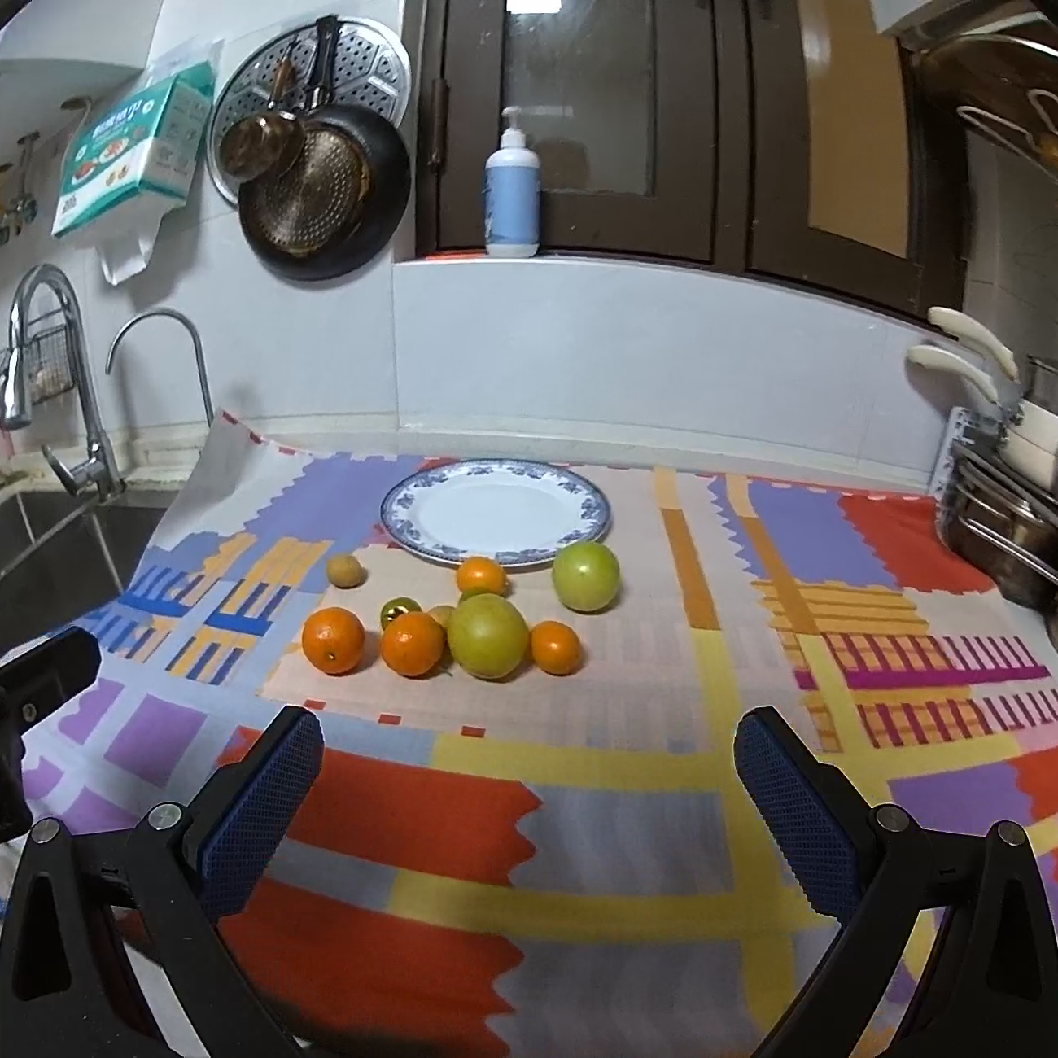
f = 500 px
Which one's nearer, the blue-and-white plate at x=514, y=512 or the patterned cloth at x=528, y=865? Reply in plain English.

The closer one is the patterned cloth.

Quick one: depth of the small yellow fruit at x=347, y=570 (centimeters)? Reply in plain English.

The camera is 37.3 cm from the small yellow fruit at x=347, y=570.

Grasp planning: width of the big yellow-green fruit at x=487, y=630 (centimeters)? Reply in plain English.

Somewhere near 4.9 cm.

